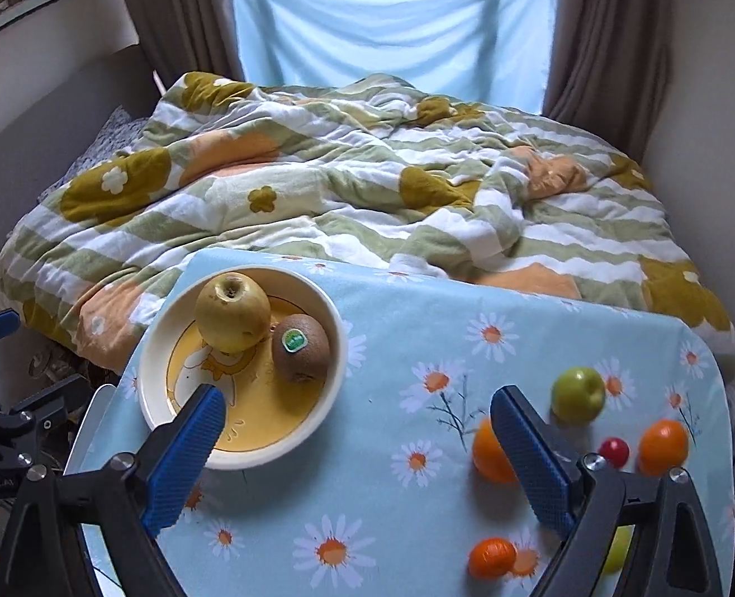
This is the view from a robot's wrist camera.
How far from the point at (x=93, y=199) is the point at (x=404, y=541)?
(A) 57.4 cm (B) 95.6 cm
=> B
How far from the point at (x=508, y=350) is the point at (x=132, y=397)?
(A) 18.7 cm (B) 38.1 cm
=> B
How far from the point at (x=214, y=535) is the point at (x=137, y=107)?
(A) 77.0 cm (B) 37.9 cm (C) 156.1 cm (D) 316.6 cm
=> C
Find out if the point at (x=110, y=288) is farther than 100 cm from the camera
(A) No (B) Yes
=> A
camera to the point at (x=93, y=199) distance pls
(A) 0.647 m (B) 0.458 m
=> A
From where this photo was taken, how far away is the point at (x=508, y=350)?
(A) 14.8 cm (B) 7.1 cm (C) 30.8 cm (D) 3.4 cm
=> C
